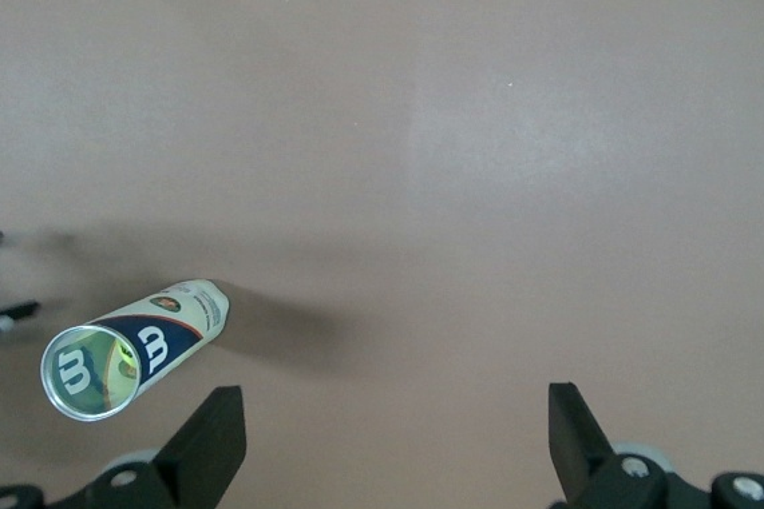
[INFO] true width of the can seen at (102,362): 68 mm.
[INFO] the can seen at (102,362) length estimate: 182 mm.
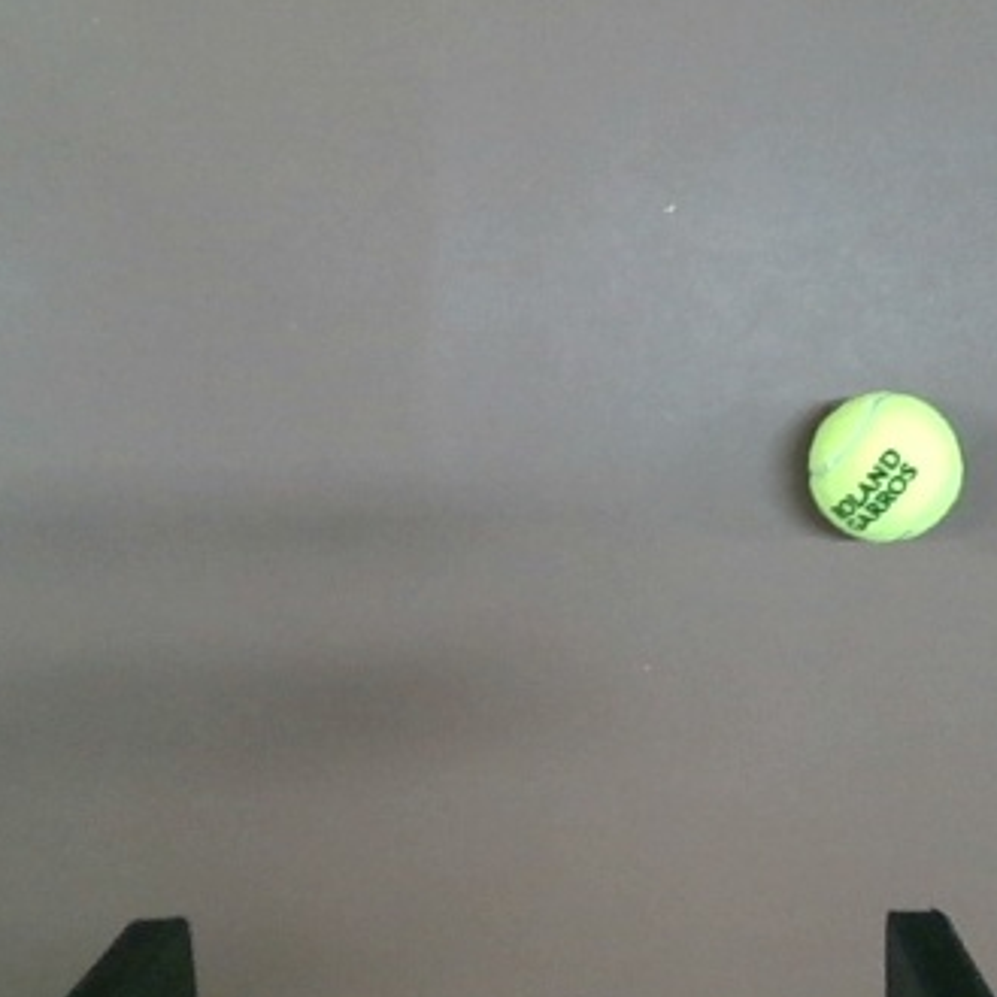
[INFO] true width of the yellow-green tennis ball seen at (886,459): 66 mm.
